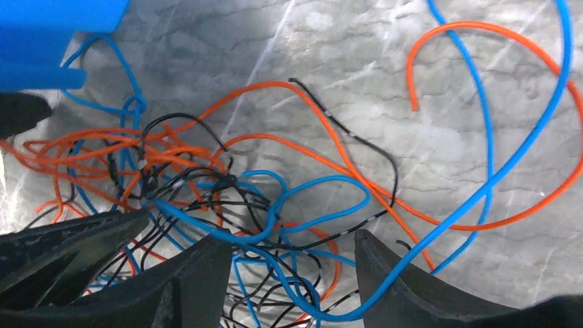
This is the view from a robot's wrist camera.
From the jaws, how far left or right is the blue bin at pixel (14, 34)?
Options: 8.0 cm left | 8.0 cm right
8.0 cm left
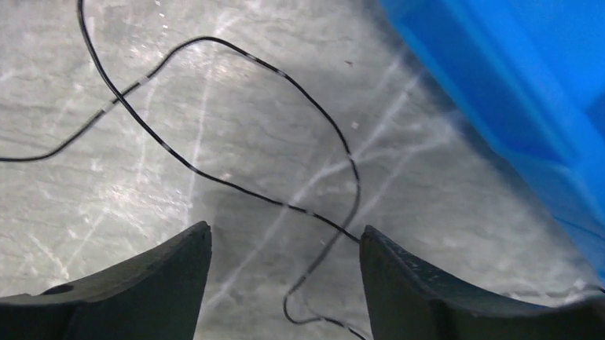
From the jaws, how far left or right is the blue bin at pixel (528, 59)?
Options: 7.4 cm left | 7.4 cm right
7.4 cm right
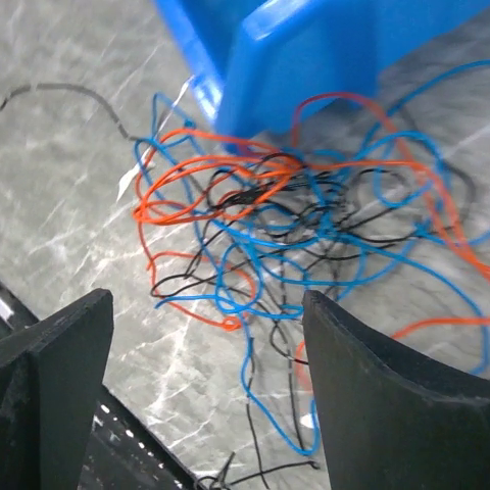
From the jaws, how far left or right is the blue bin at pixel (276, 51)?
Options: 2.3 cm right | 2.3 cm left
2.3 cm right
